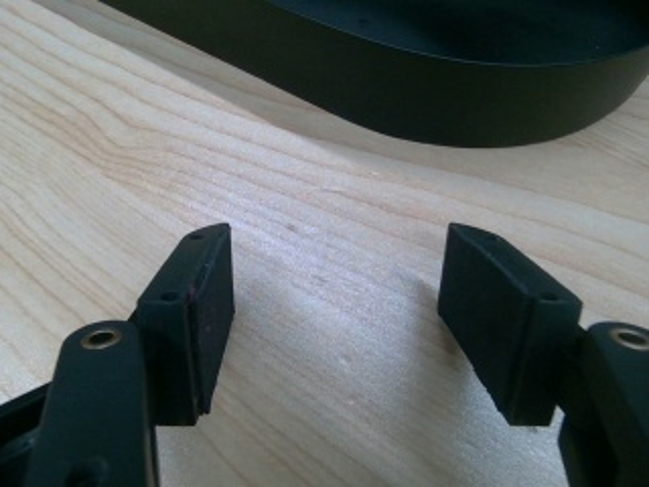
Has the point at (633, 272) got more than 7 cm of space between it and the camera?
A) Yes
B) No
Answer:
A) Yes
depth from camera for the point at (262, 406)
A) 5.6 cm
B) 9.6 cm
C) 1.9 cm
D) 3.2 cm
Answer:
B) 9.6 cm
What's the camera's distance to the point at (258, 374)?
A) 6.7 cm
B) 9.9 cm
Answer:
B) 9.9 cm
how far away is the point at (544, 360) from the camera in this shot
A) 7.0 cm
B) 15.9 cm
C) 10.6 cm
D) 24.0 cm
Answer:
A) 7.0 cm
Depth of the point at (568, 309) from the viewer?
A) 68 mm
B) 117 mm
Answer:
A) 68 mm
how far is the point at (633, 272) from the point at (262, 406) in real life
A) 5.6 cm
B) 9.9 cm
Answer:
B) 9.9 cm
